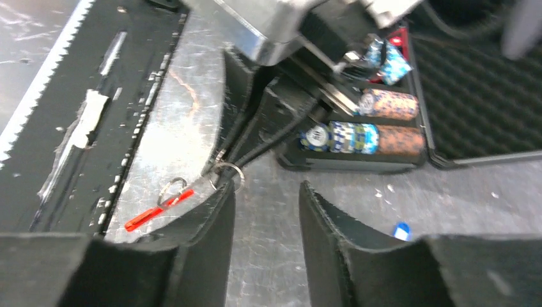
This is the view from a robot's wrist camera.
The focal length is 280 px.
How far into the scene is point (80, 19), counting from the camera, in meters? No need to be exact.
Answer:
It's roughly 0.36 meters from the lens.
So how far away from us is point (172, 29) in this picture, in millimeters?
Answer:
Close to 390 millimeters.
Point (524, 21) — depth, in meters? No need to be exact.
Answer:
Close to 0.12 meters.
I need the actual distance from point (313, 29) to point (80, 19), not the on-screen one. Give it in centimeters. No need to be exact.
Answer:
40 centimeters or so.
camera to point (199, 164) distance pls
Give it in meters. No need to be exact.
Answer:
Maybe 0.35 meters.
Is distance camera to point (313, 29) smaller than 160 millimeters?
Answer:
Yep
